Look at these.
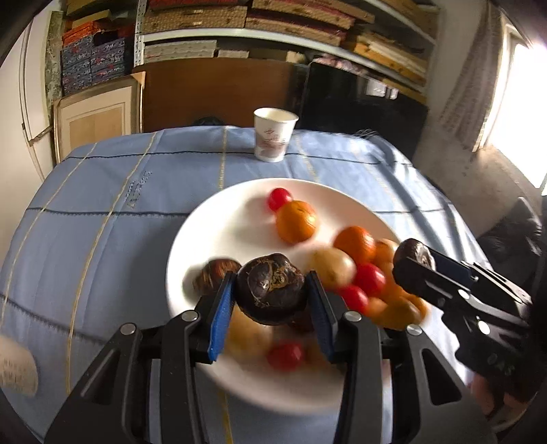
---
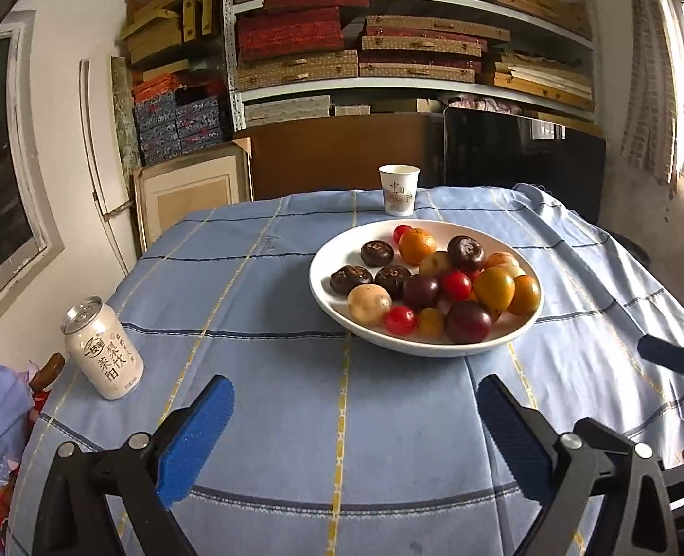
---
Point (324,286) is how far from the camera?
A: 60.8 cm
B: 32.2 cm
B
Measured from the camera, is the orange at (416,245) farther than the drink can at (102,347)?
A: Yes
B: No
A
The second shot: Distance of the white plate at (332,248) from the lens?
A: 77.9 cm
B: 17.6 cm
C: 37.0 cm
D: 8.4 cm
C
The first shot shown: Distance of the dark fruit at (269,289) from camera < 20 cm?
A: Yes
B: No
A
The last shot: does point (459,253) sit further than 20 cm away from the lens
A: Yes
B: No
A
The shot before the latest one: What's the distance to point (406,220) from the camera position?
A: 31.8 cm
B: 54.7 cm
A
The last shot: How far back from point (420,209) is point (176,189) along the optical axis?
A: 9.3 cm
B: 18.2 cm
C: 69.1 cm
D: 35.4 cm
C
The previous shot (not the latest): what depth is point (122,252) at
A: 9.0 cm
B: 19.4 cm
B
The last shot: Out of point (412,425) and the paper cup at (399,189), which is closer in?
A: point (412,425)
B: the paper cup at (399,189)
A
